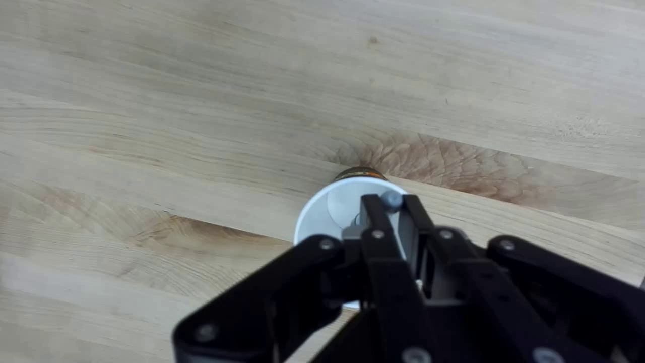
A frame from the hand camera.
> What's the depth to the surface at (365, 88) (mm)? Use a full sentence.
The surface at (365, 88) sits 314 millimeters from the camera.
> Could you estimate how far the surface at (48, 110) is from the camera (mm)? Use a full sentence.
In camera coordinates, the surface at (48, 110) has a depth of 343 millimeters.
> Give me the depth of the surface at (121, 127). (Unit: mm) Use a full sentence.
The estimated depth of the surface at (121, 127) from the camera is 341 millimeters.
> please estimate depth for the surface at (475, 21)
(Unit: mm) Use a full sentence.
From the viewpoint of this photo, the surface at (475, 21) is 295 millimeters away.
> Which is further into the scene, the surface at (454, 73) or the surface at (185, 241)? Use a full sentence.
Out of the surface at (454, 73) and the surface at (185, 241), the one further from the camera is the surface at (185, 241).
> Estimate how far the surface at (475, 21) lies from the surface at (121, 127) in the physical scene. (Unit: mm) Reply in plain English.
Straight-line distance, the surface at (121, 127) to the surface at (475, 21): 320 millimeters.
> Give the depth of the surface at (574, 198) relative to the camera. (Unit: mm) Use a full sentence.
The distance between the lens and the surface at (574, 198) is 322 millimeters.
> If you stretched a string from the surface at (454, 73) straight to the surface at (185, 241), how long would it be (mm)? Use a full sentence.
Between the surface at (454, 73) and the surface at (185, 241), the distance is 292 millimeters.
